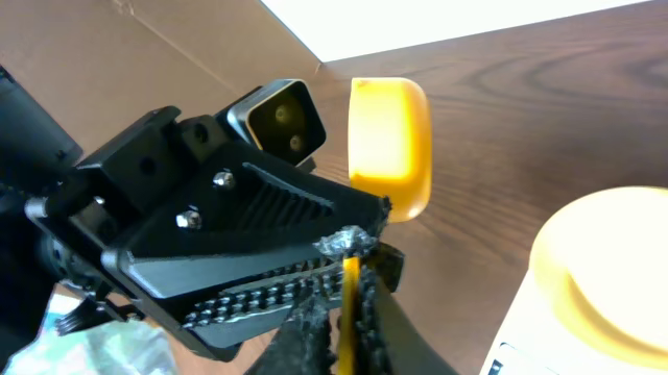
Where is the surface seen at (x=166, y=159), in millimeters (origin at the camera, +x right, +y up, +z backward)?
(-65, 10, -133)

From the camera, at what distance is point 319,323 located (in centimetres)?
6.9

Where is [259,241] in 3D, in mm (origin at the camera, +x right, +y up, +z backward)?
(-21, -17, -101)

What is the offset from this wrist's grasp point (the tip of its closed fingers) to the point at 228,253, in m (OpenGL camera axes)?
(-0.030, 0.015, -0.004)

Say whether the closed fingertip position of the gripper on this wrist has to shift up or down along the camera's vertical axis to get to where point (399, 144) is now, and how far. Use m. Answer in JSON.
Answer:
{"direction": "up", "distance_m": 0.050}

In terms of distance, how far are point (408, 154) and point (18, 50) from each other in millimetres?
789

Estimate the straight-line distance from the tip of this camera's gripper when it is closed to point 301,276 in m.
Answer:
0.03

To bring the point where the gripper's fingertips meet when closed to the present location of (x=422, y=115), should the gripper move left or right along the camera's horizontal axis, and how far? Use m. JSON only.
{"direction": "right", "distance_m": 0.034}

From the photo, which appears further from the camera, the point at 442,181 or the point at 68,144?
the point at 442,181

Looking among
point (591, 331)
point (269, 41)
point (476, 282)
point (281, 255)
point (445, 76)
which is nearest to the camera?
point (281, 255)

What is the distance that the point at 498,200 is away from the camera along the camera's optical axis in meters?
0.39

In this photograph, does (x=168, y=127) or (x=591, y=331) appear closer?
(x=168, y=127)

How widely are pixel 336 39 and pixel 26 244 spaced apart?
762 millimetres

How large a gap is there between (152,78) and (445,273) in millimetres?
695

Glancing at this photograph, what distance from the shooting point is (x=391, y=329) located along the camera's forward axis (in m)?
0.06

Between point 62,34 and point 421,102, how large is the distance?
773mm

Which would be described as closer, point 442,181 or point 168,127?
point 168,127

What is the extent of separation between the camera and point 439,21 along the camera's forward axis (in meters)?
0.58

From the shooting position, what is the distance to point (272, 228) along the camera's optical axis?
10.4 cm

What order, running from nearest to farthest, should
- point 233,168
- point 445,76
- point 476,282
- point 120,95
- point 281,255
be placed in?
point 281,255 → point 233,168 → point 476,282 → point 445,76 → point 120,95

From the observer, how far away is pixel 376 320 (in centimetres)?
6.7

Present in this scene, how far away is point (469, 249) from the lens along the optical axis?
387mm

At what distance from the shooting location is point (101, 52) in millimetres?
663

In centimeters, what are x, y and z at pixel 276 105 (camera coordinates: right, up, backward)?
(-2.8, 4.1, -17.3)

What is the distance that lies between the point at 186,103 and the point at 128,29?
6.94 inches

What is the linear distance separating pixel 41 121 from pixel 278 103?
0.11 meters

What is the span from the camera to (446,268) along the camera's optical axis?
1.294ft
